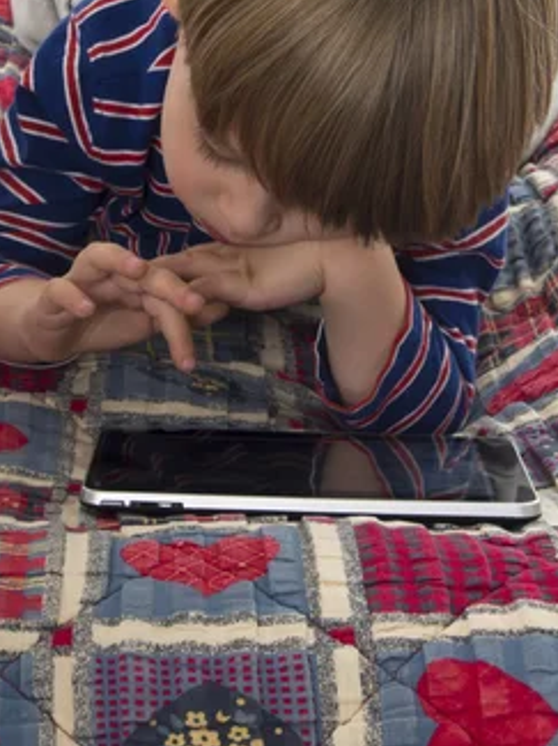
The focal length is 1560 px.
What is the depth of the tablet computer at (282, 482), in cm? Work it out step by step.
Edge pixels: (88, 468), (530, 479)
Actual size ≈ 25.8 cm
Size in pixels = sqrt((530 - 88)^2 + (479 - 468)^2) = 442 px
Depth = focal length * actual size / size in pixels = 1560 * 25.8 / 442 = 91.1 cm
